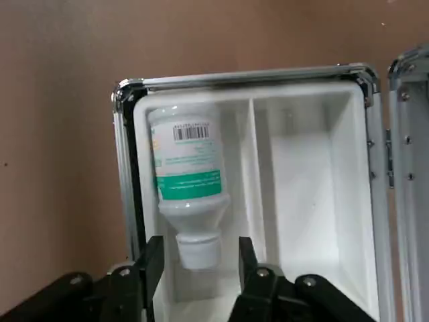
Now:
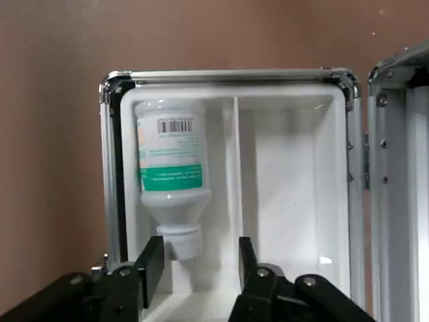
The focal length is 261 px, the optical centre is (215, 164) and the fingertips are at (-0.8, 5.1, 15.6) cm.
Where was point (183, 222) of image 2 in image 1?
[203, 230]
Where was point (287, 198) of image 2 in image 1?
[306, 198]
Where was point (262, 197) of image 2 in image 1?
[280, 199]
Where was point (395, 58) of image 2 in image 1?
[418, 50]
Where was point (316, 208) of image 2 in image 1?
[337, 207]
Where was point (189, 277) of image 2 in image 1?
[208, 285]
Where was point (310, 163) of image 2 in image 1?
[328, 162]
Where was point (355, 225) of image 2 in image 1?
[380, 224]
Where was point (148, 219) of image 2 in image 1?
[166, 227]
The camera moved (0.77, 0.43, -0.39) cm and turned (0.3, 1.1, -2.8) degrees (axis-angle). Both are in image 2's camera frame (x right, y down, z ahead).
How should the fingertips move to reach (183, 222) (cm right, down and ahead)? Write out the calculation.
Same point in image 1: (203, 230)
Lens distortion: small
Corrected for the turn = (203, 230) rotated by (-0.3, -1.1, 2.8) degrees = (195, 231)
Disparity in x = 195 - 183 = 12 px
Pixels from centre = 195 - 215 = -20 px
Depth = (focal length * move right - pixels from centre * move ahead) / disparity = (261 * 0.77 - (-20) * (-0.39)) / 12 = (200.97 - 7.8) / 12 = 193.17 / 12 = 16.1 cm
Right of the camera = (x - centre x) * depth / focal length = (183 - 215) * 16.1 / 261 = -2.0 cm
Down from the camera = (y - centre y) * depth / focal length = (222 - 164) * 16.1 / 261 = 3.6 cm
From the fingertips = (right, down, depth) - fingertips = (-2.0, 3.6, 16.1) - (-0.8, 5.1, 15.6) = (-1.2, -1.5, 0.5) cm
Between the fingers? maybe
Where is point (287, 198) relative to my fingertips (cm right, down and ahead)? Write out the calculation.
Same point in image 1: (306, 198)
Lens distortion: small
Corrected for the turn = (306, 198) rotated by (-0.3, -1.1, 2.8) degrees = (299, 203)
Disparity in x = 299 - 287 = 12 px
Pixels from centre = 299 - 215 = 84 px
Depth = (focal length * move right - pixels from centre * move ahead) / disparity = (261 * 0.77 - 84 * (-0.39)) / 12 = (200.97 - (-32.76)) / 12 = 233.73 / 12 = 19.5 cm
Right of the camera = (x - centre x) * depth / focal length = (287 - 215) * 19.5 / 261 = 5.4 cm
Down from the camera = (y - centre y) * depth / focal length = (198 - 164) * 19.5 / 261 = 2.5 cm
From the fingertips = (right, down, depth) - fingertips = (5.4, 2.5, 19.5) - (-0.8, 5.1, 15.6) = (6.2, -2.6, 3.9) cm
Between the fingers? no
